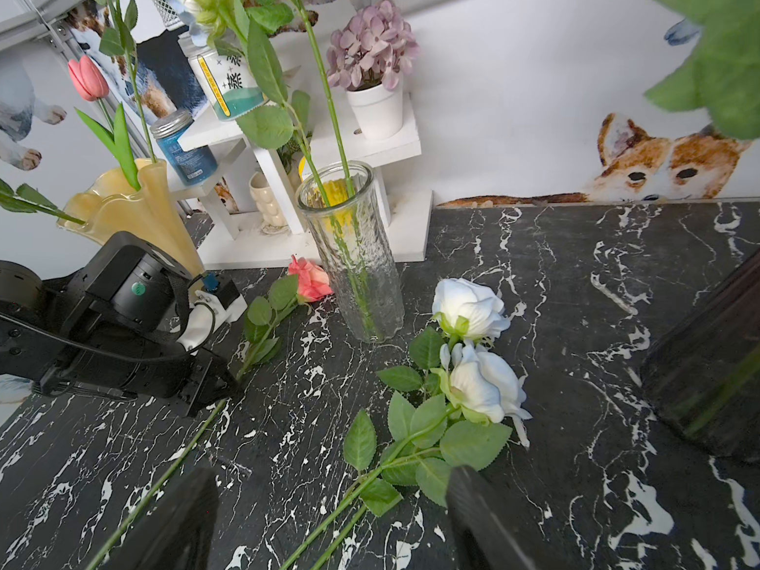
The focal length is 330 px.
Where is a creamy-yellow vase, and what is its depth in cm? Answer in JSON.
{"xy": [113, 208], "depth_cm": 39.5}
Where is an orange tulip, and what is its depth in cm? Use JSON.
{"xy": [90, 84], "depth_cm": 42.4}
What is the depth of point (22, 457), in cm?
49.7
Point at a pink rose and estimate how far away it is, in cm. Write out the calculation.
Position in the image: (312, 277)
Opposite edges: (301, 258), (318, 299)
Apparent span = √((318 − 301)² + (299 − 258)²) = 44 px
Physical span ≈ 6.3 cm
Depth = focal length × physical span ÷ apparent span = 330 × 6.3 ÷ 44 = 47.2 cm
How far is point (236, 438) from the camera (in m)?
0.401
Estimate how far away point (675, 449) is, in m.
0.265
